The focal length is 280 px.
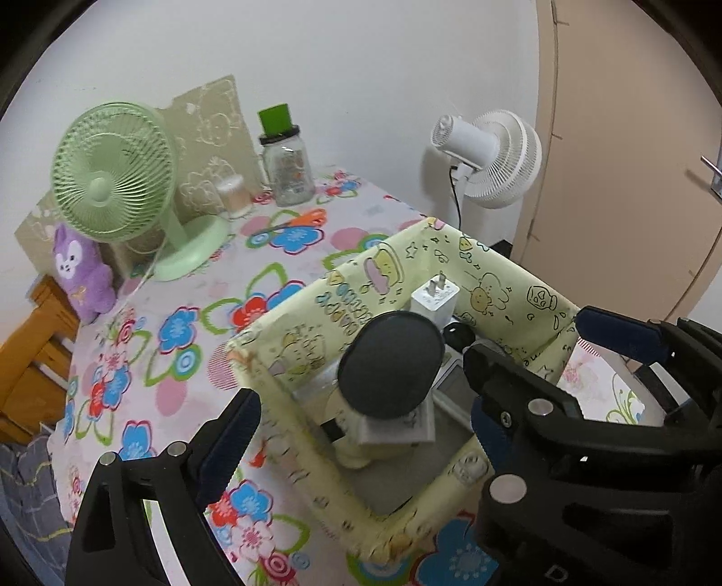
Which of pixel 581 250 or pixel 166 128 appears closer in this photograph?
pixel 166 128

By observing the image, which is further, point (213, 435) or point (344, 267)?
point (344, 267)

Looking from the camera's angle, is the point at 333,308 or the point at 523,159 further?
the point at 523,159

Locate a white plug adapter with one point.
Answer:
(434, 297)

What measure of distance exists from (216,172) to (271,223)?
198mm

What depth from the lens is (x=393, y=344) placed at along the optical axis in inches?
6.51

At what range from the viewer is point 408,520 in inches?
3.73

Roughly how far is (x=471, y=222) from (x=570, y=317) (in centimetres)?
102.0

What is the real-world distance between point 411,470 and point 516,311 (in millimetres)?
145

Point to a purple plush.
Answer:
[81, 280]

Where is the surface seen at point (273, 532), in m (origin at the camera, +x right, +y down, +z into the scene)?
(-0.073, 0.176, 0.164)

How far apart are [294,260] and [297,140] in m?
0.223

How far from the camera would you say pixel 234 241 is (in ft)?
1.379

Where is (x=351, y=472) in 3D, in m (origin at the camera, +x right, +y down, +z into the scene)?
(-0.009, 0.119, 0.187)

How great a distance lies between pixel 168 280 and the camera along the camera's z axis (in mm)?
387

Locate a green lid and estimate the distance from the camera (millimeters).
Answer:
(275,119), 347 millimeters

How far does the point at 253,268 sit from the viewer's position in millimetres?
365

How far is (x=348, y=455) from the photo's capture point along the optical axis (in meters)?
0.189

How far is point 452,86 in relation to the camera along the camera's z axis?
557 millimetres

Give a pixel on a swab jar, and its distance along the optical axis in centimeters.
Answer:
(232,193), 44.0 centimeters

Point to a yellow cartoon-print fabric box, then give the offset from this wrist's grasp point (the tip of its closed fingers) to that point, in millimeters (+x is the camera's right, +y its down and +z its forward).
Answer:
(510, 288), offset (109, -54, 55)

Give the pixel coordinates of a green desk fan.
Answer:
[113, 189]

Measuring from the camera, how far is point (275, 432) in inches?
4.98
